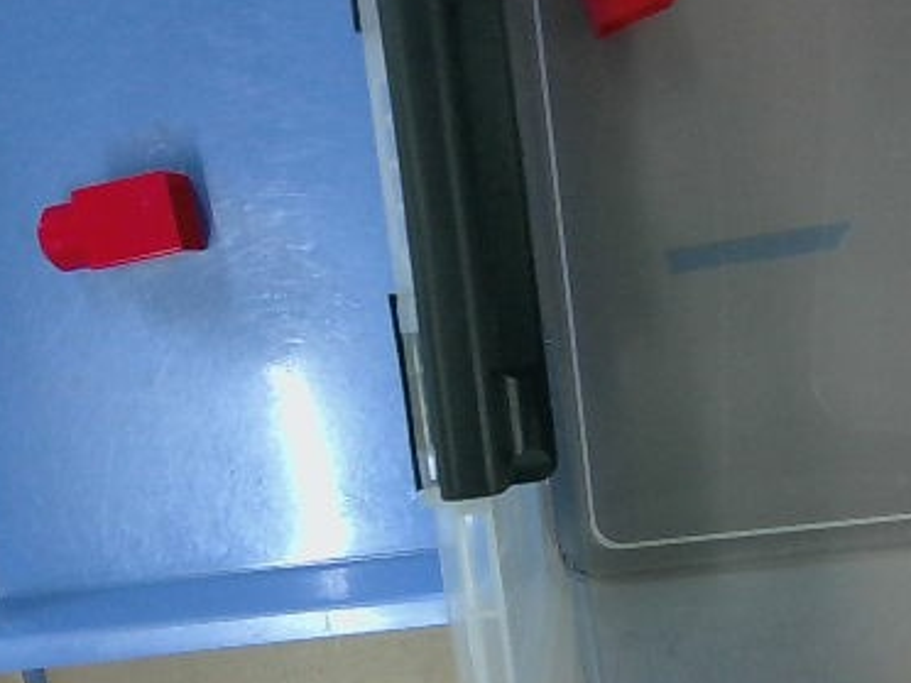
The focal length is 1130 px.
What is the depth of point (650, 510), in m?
0.47
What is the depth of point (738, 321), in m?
0.46
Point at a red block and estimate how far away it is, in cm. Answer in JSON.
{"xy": [135, 219], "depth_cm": 43.5}
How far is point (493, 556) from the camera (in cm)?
29.8
